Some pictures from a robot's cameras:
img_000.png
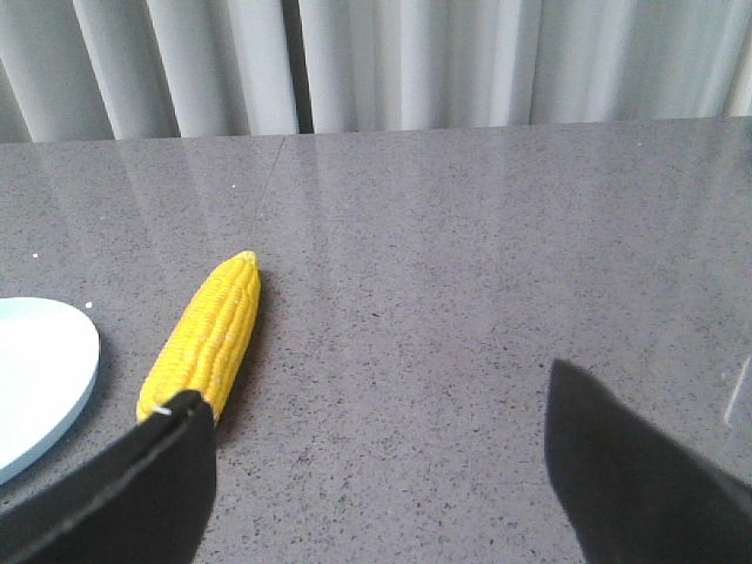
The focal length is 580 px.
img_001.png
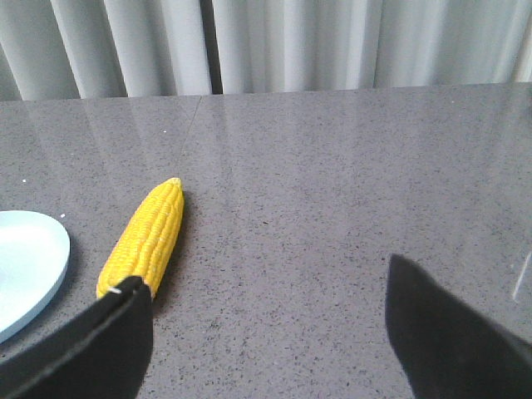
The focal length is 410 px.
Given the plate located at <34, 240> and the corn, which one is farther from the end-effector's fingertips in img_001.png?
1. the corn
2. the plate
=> 2.
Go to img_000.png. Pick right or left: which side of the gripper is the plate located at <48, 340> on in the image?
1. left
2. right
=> 1.
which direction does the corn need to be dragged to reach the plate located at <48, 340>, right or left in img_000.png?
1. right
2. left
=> 2.
